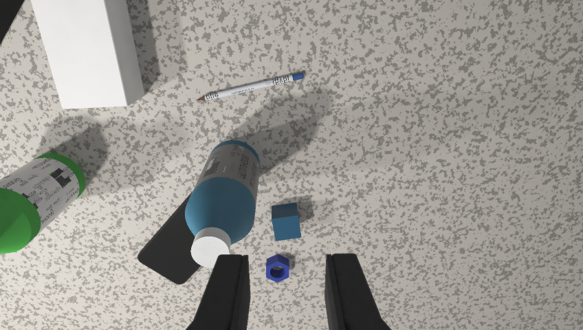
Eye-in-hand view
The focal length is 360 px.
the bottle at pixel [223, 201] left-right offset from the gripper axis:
2.2 inches left.
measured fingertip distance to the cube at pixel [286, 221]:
12.6 inches.
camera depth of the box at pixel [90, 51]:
13.4 inches.
